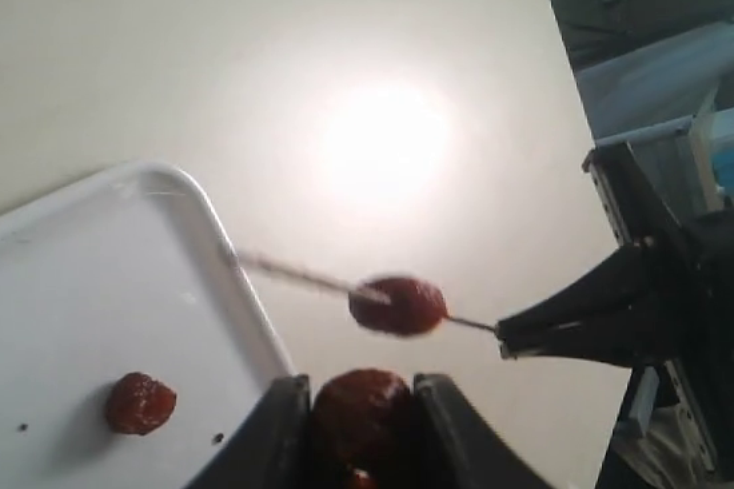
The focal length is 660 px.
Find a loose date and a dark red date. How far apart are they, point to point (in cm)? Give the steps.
Loose date: pixel (142, 404), depth ≈ 25.4 cm
Dark red date: pixel (359, 460), depth ≈ 9.9 cm
Gap in the image plane ≈ 8.7 cm
Depth gap = 25.4 - 9.9 = 15.5 cm
Total distance = sqrt(gap in the image plane^2 + depth gap^2) = sqrt(8.7^2 + 15.5^2) = 17.8 cm
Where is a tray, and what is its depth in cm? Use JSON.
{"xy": [63, 303], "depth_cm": 25.5}
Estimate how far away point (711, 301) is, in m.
0.257
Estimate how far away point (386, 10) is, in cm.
50.1
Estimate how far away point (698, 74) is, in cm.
201.1
